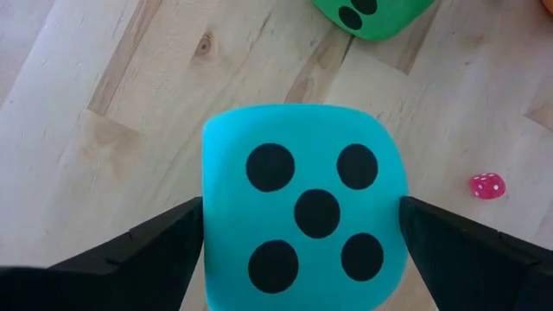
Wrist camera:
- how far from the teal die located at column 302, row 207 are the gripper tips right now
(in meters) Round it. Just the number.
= 0.01
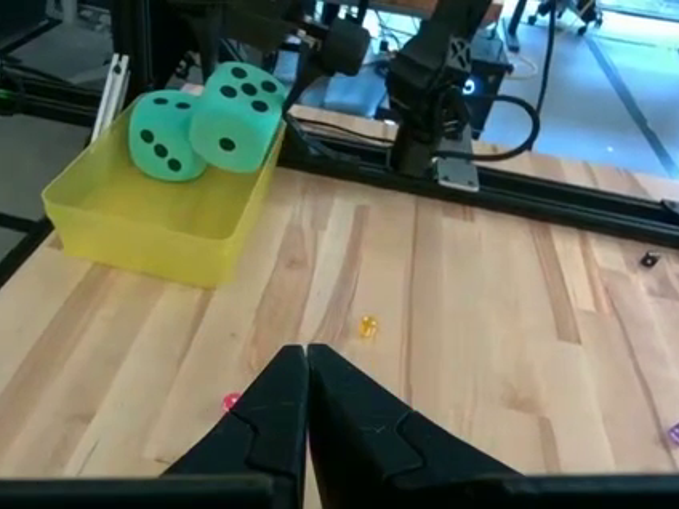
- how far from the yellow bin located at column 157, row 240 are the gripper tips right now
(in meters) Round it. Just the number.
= 0.38
